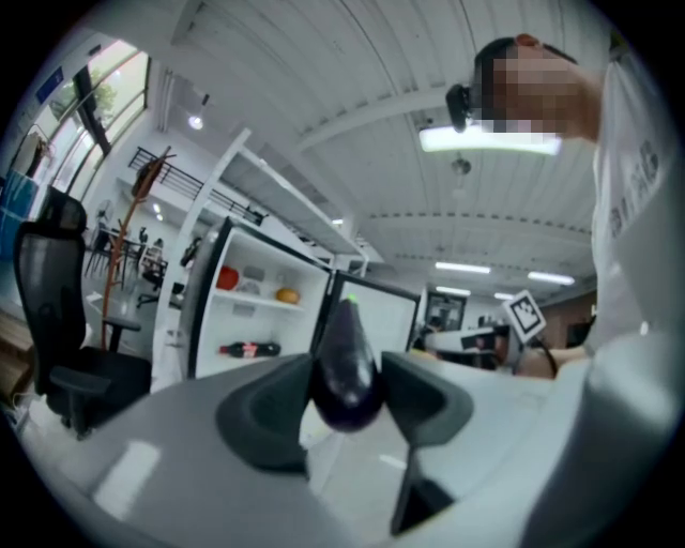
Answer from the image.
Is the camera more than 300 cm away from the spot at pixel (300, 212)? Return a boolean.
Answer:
false
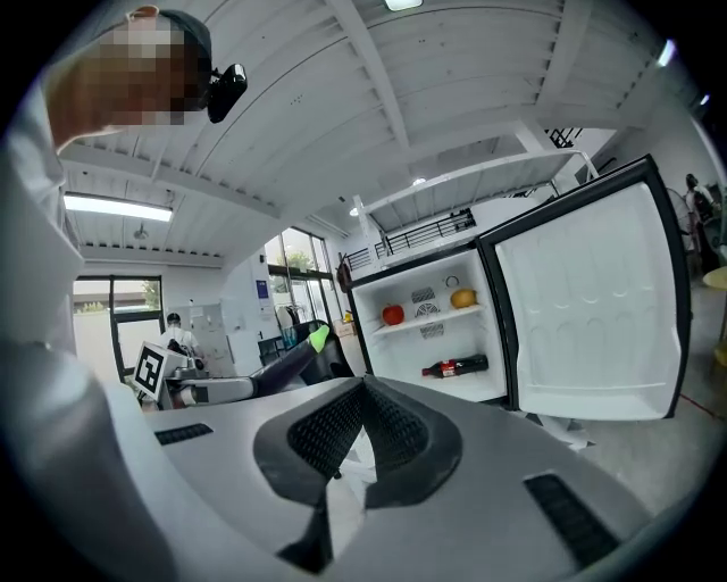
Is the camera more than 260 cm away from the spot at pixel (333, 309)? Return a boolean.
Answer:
true
